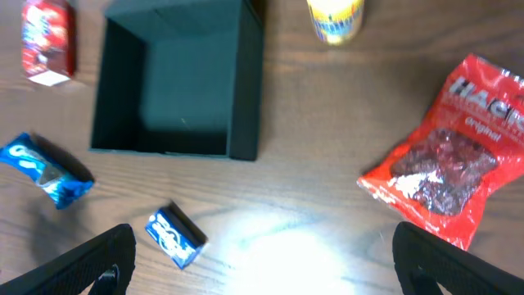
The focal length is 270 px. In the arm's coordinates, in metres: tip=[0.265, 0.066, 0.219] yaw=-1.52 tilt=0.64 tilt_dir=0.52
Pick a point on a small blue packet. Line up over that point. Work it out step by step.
Small blue packet: pixel (174, 236)
Going straight down, the gripper lands at: (322, 201)
Gap right in the image ≈ -0.184 m
Gap up in the image ≈ -0.050 m
Image right, in the arm's axes = (cos(yaw), sin(yaw)) = (cos(-1.52), sin(-1.52)) = (0.051, -0.999)
Image up, in the arm's axes = (-sin(yaw), cos(yaw)) = (0.999, 0.051)
Move = gap right × image right + gap up × image up = -0.184 × (0.051, -0.999) + (-0.050) × (0.999, 0.051) = (-0.059, 0.181) m
Goal = tip + move = (0.265, 0.066) + (-0.059, 0.181) = (0.206, 0.247) m
Distance to move = √((-0.059)² + 0.181²) = 0.190 m
Lined up before the move (within 0.02 m)? 0.190 ≥ 0.02, so no
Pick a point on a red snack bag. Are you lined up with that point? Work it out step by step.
Red snack bag: pixel (446, 160)
Going straight down, the gripper lands at: (322, 201)
Gap right in the image ≈ 0.119 m
Gap up in the image ≈ 0.043 m
Image right, in the arm's axes = (cos(yaw), sin(yaw)) = (cos(-1.52), sin(-1.52)) = (0.051, -0.999)
Image up, in the arm's axes = (-sin(yaw), cos(yaw)) = (0.999, 0.051)
Move = gap right × image right + gap up × image up = 0.119 × (0.051, -0.999) + 0.043 × (0.999, 0.051) = (0.049, -0.117) m
Goal = tip + move = (0.265, 0.066) + (0.049, -0.117) = (0.314, -0.051) m
Distance to move = √(0.049² + (-0.117)²) = 0.127 m
Lined up (within 0.02 m)? 0.127 ≥ 0.02, so no
